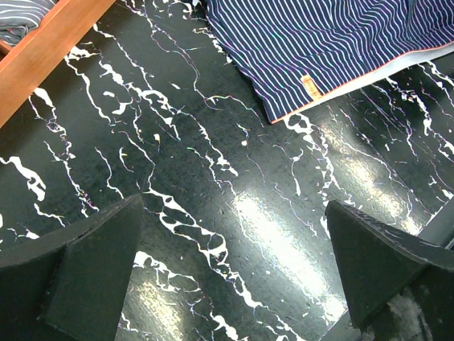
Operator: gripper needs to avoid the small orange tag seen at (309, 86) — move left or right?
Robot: left
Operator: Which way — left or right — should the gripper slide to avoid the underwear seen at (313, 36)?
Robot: left
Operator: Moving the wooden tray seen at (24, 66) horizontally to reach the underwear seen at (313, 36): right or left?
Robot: right
